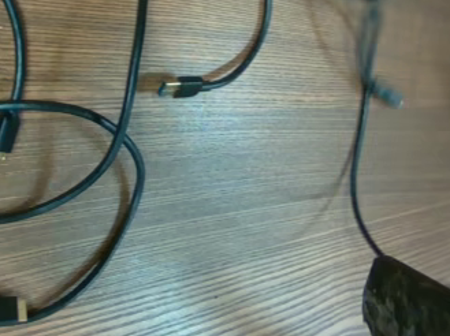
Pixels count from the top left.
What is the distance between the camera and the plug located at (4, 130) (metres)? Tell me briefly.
I'd say 0.243 m.
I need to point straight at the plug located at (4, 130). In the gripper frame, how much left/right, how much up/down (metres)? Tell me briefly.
It's 0.084 m to the left and 0.042 m down.
